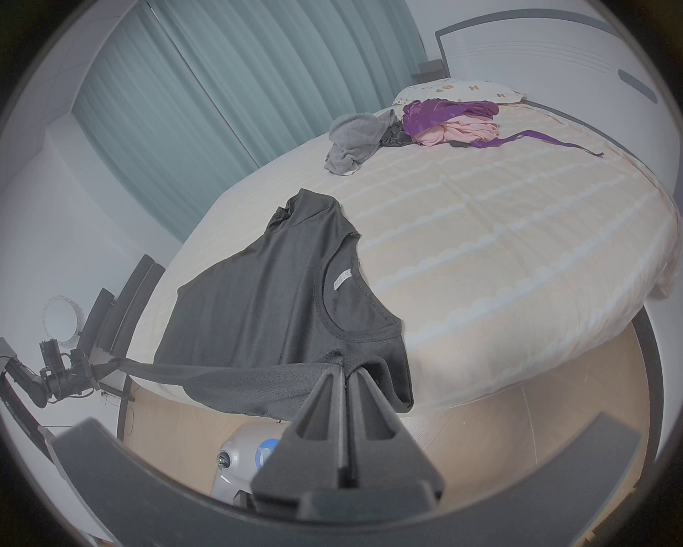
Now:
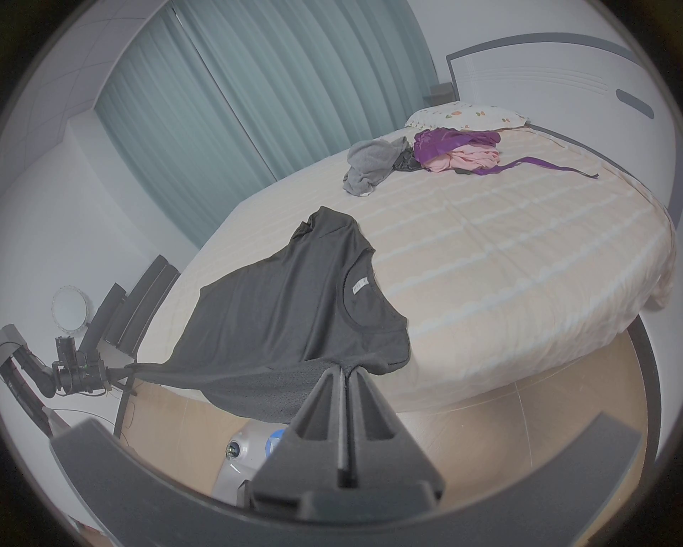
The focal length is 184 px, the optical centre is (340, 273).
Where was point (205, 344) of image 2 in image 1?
[181, 351]
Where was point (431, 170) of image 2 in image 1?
[423, 144]
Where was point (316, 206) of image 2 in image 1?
[296, 189]
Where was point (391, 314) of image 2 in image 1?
[382, 315]
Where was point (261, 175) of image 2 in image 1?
[243, 163]
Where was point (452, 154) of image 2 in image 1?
[446, 125]
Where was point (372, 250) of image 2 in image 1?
[358, 235]
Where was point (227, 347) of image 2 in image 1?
[201, 355]
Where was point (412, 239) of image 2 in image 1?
[405, 220]
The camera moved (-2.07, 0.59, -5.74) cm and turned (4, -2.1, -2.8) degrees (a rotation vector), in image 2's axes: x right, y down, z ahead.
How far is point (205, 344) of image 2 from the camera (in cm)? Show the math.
Same point in image 1: (181, 351)
Lens distortion: too large to triangulate
Depth ≈ 36.4 cm
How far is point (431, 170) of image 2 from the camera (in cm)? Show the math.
Same point in image 1: (423, 144)
Lens distortion: too large to triangulate
Depth ≈ 47.8 cm
